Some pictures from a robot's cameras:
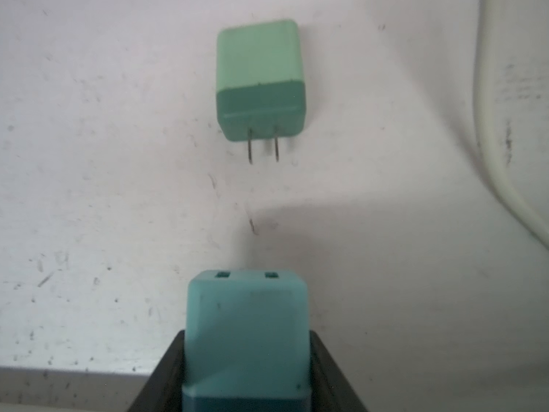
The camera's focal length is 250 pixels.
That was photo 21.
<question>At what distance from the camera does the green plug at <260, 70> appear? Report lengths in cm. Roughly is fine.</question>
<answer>roughly 11 cm</answer>
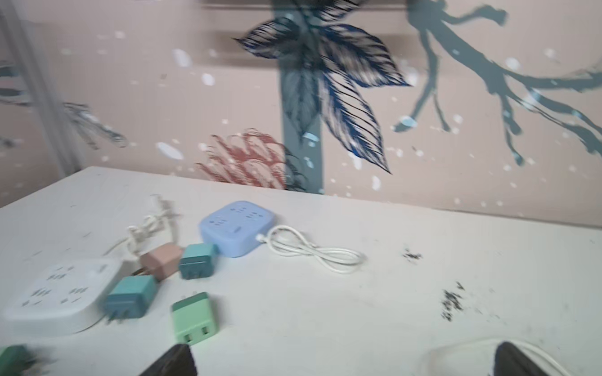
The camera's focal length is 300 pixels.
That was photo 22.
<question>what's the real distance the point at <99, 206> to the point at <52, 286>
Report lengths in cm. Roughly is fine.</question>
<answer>roughly 25 cm</answer>
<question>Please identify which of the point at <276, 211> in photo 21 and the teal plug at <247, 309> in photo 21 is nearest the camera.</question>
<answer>the teal plug at <247, 309> in photo 21</answer>
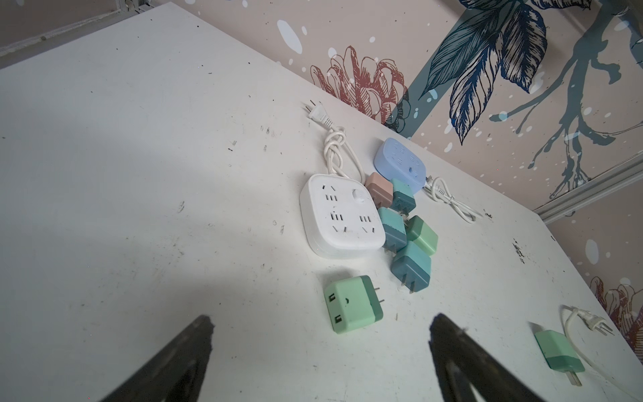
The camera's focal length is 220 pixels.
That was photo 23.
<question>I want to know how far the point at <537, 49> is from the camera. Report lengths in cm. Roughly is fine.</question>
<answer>roughly 46 cm</answer>
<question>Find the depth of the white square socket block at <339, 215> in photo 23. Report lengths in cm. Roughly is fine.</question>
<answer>roughly 26 cm</answer>
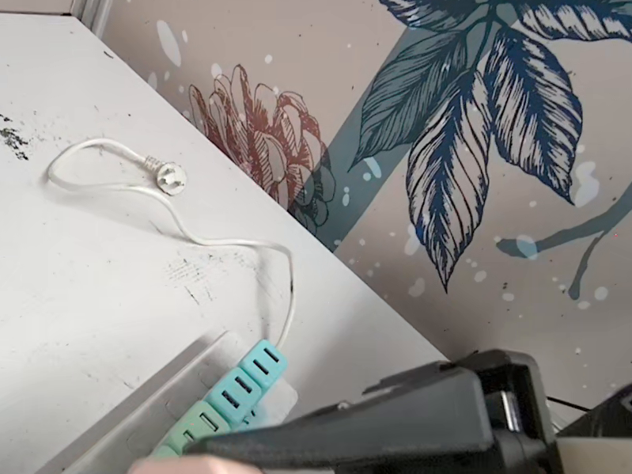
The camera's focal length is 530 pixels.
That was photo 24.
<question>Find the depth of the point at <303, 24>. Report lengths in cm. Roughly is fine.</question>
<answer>roughly 70 cm</answer>
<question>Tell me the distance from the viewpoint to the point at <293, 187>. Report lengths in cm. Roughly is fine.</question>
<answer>roughly 77 cm</answer>
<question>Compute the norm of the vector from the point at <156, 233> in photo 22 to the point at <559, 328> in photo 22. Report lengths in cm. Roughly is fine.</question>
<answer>roughly 60 cm</answer>
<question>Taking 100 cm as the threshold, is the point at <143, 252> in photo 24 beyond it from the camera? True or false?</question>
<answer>false</answer>
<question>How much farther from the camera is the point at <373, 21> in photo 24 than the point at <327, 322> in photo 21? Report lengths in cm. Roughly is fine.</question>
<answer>55 cm</answer>
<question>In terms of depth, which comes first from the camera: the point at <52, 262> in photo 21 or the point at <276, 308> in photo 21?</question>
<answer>the point at <276, 308> in photo 21</answer>
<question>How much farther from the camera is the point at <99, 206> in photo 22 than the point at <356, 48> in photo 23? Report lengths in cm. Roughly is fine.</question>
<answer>18 cm</answer>
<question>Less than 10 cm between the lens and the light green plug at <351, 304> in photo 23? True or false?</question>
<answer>false</answer>
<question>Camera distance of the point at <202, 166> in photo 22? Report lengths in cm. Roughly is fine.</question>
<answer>roughly 74 cm</answer>
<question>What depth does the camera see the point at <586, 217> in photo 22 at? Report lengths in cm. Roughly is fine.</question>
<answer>roughly 49 cm</answer>
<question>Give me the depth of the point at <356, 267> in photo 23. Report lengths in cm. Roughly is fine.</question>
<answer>roughly 27 cm</answer>
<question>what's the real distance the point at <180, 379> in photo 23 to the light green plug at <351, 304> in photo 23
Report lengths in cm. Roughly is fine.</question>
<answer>roughly 16 cm</answer>
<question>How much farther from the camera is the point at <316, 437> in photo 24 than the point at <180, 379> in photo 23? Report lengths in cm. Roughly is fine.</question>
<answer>6 cm</answer>
